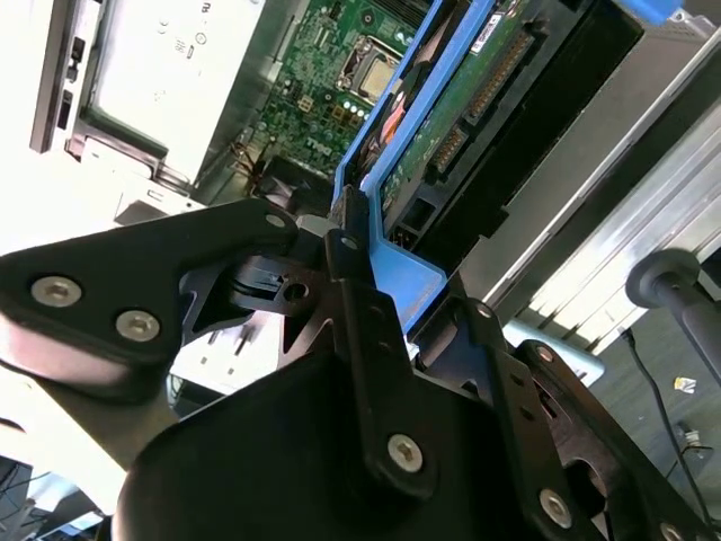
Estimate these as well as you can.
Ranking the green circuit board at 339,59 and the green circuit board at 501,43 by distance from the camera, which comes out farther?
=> I think the green circuit board at 339,59.
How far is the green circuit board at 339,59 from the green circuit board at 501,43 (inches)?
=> Best guess: 12.3 inches.
